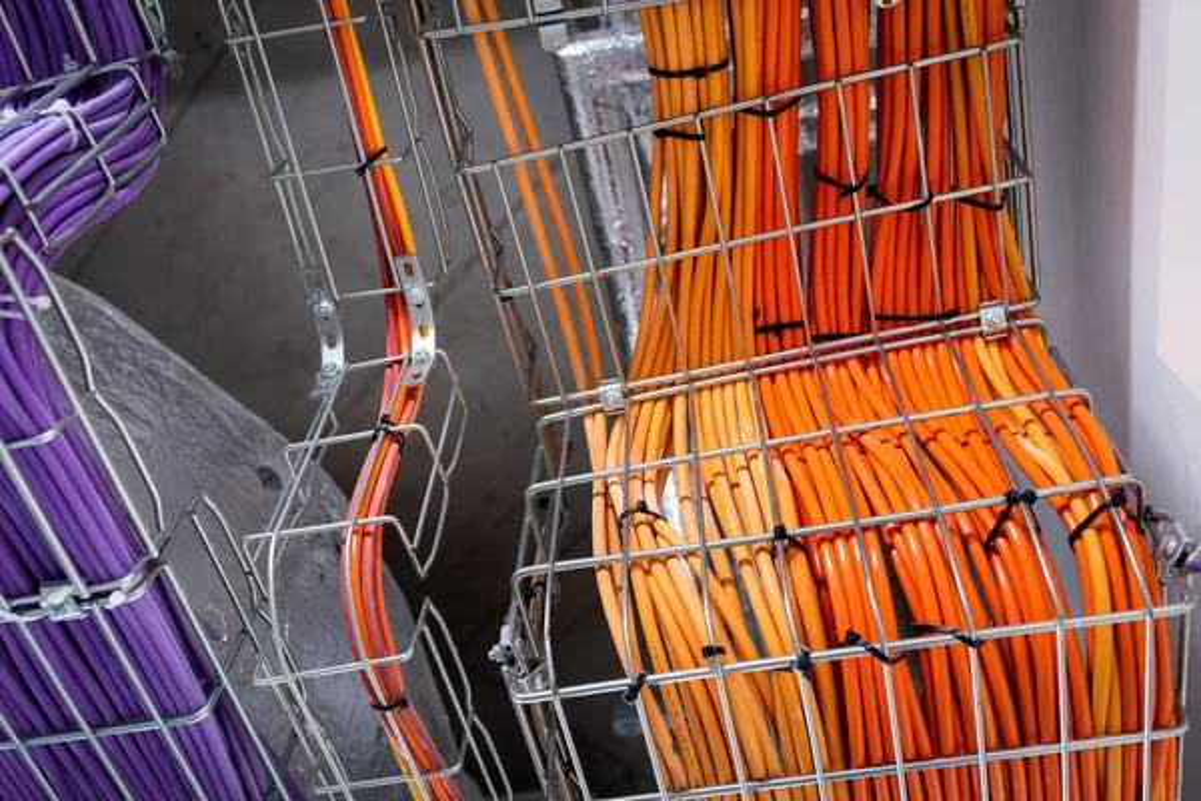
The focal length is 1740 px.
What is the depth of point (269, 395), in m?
1.52
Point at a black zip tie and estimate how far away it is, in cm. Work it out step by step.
Position in the image: (689, 71)
Opposite edges: (651, 75), (729, 65)
Size in the image = √((729 − 651)² + (75 − 65)²) = 79 px
Real size ≈ 4.9 cm
Depth = focal length × real size / size in the image = 1740 × 4.9 / 79 = 107.9 cm
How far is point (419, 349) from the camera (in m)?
1.17
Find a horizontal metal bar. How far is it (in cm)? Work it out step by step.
Position in the image: (833, 655)
Opposite edges: (515, 697), (1193, 601)
Size in the image = √((1193 − 515)² + (697 − 601)²) = 685 px
Real size ≈ 39.2 cm
Depth = focal length × real size / size in the image = 1740 × 39.2 / 685 = 99.6 cm
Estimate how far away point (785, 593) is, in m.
1.00
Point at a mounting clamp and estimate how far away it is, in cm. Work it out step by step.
Position in the image: (325, 331)
Opposite edges: (317, 265), (331, 393)
Size in the image = √((331 − 317)² + (393 − 265)²) = 129 px
Real size ≈ 8.9 cm
Depth = focal length × real size / size in the image = 1740 × 8.9 / 129 = 120.0 cm
